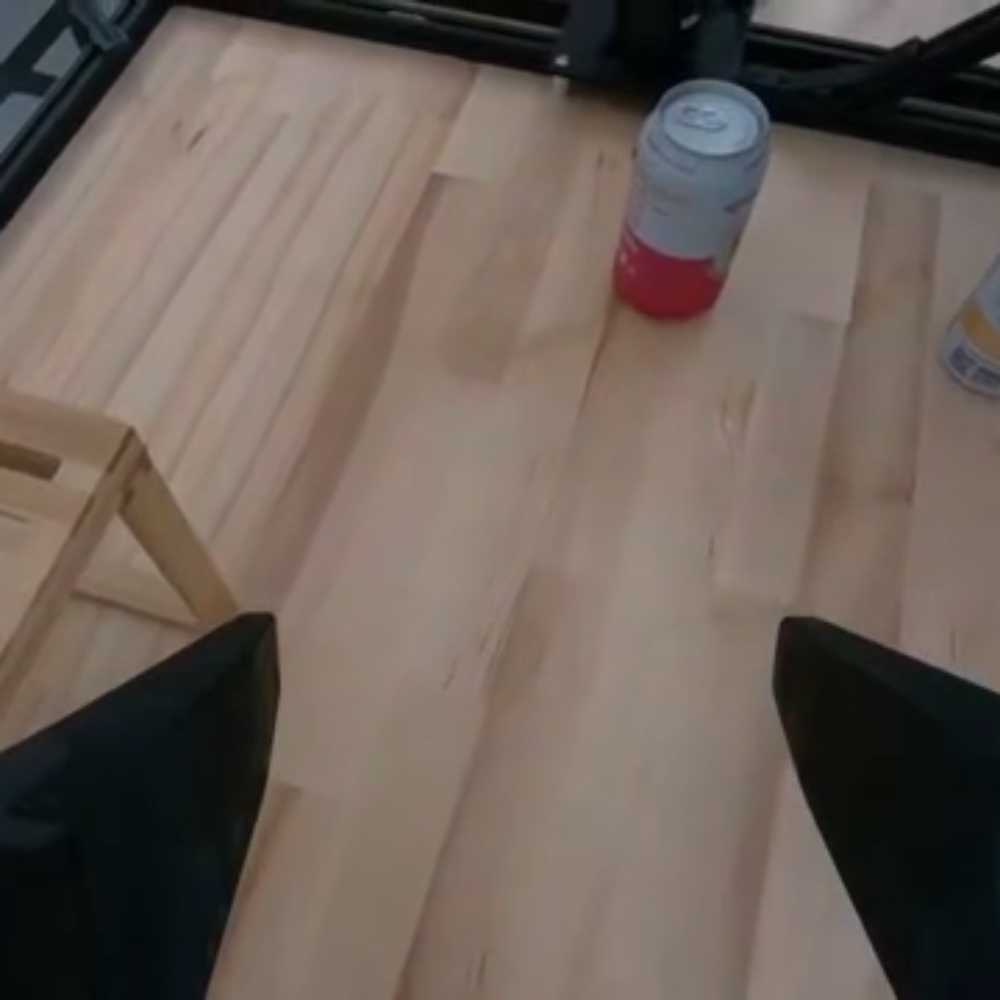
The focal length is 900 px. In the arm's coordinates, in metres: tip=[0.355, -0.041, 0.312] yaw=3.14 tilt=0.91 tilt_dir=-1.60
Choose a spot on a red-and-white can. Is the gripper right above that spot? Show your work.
Red-and-white can: pixel (709, 126)
Spot straight below the gripper: (473, 955)
Error right in the image ≈ 0.116 m
Error up in the image ≈ 0.351 m
Image right, in the arm's axes = (cos(yaw), sin(yaw)) = (cos(3.14), sin(3.14)) = (-1.000, 0.002)
Image up, in the arm's axes = (-sin(yaw), cos(yaw)) = (-0.002, -1.000)
Move = error right * image right + error up * image up = 0.116 * (-1.000, 0.002) + 0.351 * (-0.002, -1.000) = (-0.117, -0.351) m
Goal = tip + move = (0.355, -0.041) + (-0.117, -0.351) = (0.238, -0.392) m
Distance to move = sqrt((-0.117)^2 + (-0.351)^2) = 0.370 m
Lined up (within 0.02 m)? 0.370 >= 0.02, so no
